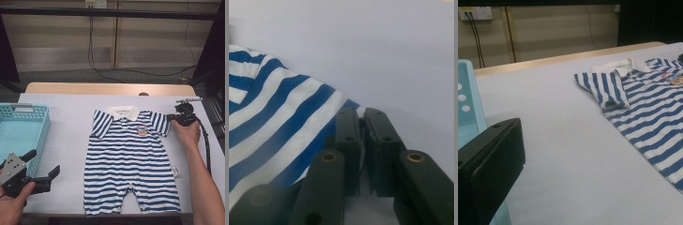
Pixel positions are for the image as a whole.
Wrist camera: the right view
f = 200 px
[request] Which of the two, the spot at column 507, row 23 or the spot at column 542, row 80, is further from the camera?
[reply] the spot at column 507, row 23
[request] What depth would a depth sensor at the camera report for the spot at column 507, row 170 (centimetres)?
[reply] approx. 8.3 centimeters
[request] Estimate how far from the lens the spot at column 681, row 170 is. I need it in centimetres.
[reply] approx. 20.9 centimeters
